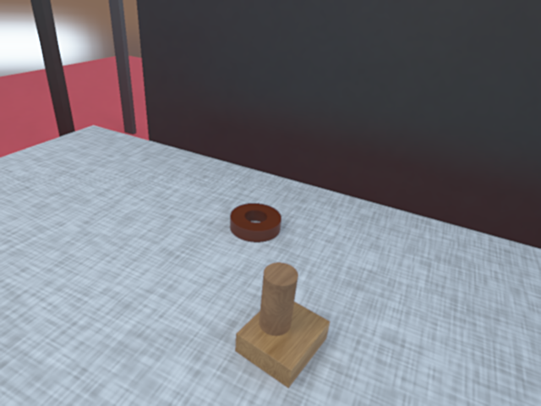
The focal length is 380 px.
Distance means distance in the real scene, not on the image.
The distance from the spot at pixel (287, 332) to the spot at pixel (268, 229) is 6.9 inches.
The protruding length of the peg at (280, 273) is 2.4 inches.
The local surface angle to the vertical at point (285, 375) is 0 deg.
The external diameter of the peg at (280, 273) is 1.2 inches.
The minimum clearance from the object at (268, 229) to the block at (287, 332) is 4.7 inches.
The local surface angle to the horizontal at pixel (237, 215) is 0 deg.
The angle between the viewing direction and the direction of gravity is 59 deg.
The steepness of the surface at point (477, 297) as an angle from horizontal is 0 deg.
